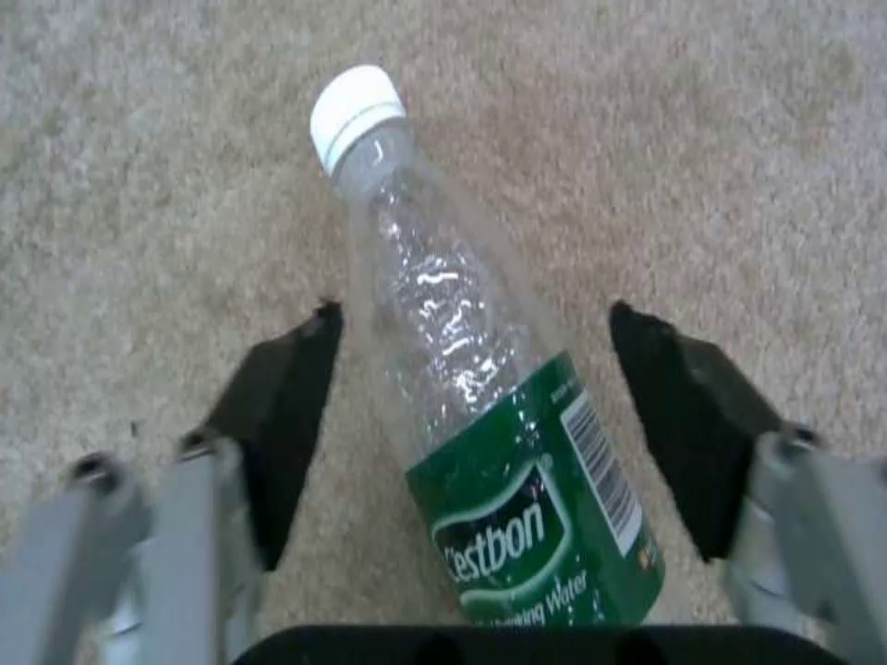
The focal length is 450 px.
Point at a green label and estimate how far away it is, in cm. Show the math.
Position in the image: (528, 501)
Endpoints: (444, 562), (623, 477)
Apparent span = √((623 − 444)² + (562 − 477)²) = 198 px
Real span ≈ 5.2 cm
Depth = focal length × real span ÷ apparent span = 450 × 5.2 ÷ 198 = 11.8 cm
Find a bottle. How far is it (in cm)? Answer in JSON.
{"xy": [540, 532], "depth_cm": 11.3}
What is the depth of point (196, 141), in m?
0.18
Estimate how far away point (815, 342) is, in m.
0.18
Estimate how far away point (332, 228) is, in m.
0.18
